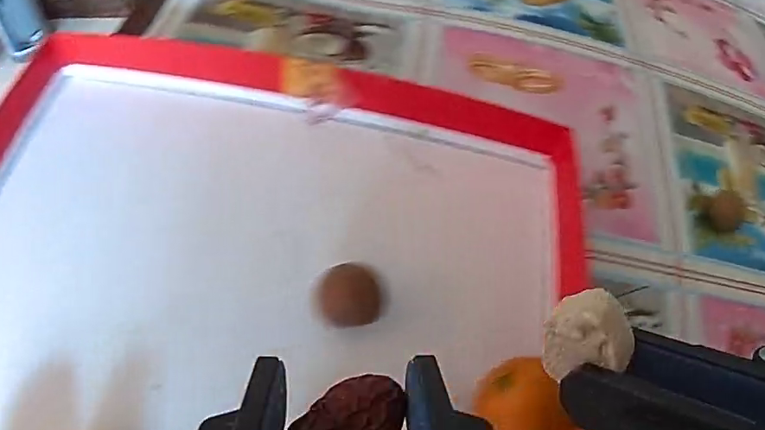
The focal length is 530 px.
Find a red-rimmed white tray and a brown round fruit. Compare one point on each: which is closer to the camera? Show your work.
Red-rimmed white tray: pixel (138, 230), depth ≈ 20.6 cm
Brown round fruit: pixel (349, 296), depth ≈ 17.9 cm
Comparison: 17.9 < 20.6
Answer: brown round fruit
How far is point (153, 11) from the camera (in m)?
0.281
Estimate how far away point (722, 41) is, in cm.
31.3
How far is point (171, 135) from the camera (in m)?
0.230
